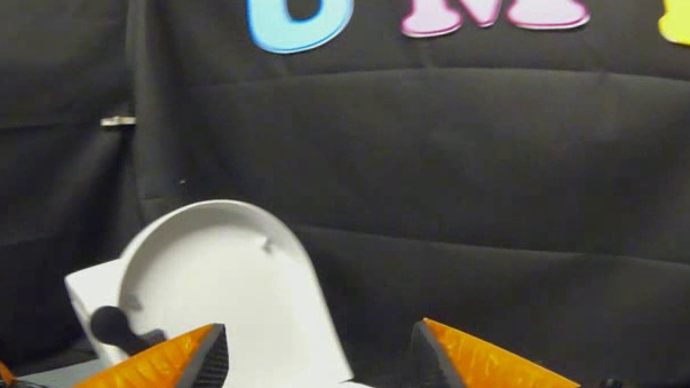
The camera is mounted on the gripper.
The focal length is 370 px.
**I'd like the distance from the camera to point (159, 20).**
roughly 1093mm

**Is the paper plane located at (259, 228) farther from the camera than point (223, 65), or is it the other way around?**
I can't tell, because I don't see any paper plane.

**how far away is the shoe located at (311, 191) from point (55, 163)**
I can't tell, because I don't see any shoe.

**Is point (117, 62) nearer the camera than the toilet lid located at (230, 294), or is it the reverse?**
the toilet lid located at (230, 294)

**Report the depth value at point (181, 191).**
roughly 1160mm

